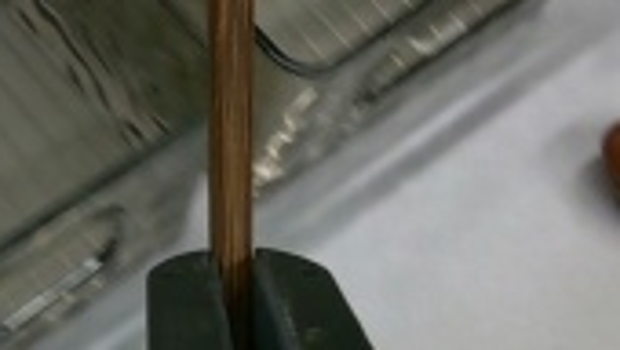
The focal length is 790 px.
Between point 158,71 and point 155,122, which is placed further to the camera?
point 155,122

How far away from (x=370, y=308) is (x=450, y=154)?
0.207ft

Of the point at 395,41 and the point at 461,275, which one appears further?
the point at 461,275

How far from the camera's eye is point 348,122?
0.242m

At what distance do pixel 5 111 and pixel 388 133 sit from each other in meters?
0.125

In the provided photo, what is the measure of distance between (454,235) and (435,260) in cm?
1.1

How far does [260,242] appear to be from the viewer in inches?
9.66

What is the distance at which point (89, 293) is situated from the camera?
211 mm

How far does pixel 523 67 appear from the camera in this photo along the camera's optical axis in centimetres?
30.3

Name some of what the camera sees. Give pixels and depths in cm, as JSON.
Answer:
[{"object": "chopstick", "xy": [231, 82], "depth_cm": 9.1}]

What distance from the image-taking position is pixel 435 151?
277 mm

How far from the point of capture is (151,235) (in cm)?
21.4

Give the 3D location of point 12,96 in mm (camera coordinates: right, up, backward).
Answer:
(-94, 25, -244)

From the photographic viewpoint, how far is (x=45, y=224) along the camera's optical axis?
151 mm

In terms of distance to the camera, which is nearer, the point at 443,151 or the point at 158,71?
the point at 158,71

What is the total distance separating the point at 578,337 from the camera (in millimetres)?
260

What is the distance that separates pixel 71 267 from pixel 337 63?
78 mm

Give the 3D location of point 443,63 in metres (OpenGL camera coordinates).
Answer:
(0.040, 0.034, -0.266)
